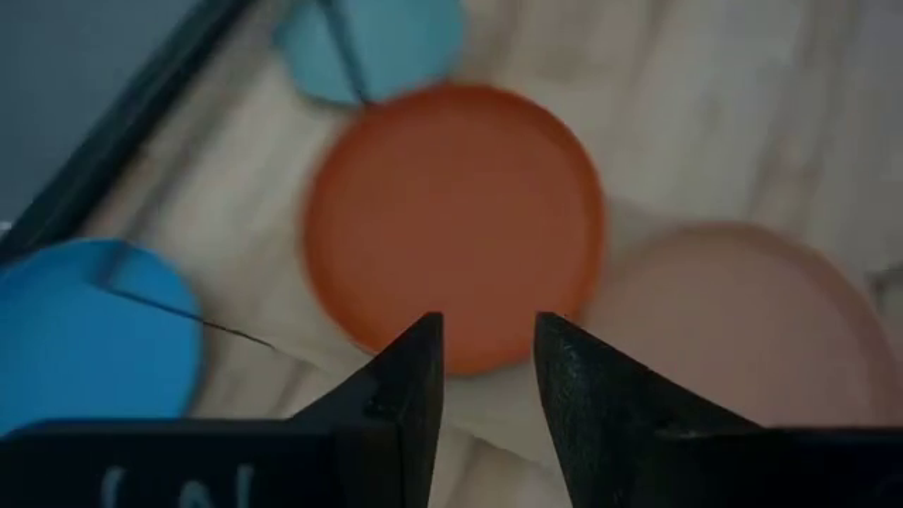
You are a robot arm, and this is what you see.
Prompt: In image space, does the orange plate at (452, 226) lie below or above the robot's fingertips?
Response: Above.

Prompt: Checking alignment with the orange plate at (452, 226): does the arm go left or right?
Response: Left.

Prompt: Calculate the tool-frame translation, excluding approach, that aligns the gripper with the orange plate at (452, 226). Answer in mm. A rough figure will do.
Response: Left: 12 mm, down: 30 mm.

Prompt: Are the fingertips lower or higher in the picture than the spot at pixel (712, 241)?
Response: Lower.

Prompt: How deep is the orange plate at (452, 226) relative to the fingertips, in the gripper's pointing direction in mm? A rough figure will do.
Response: Around 204 mm.

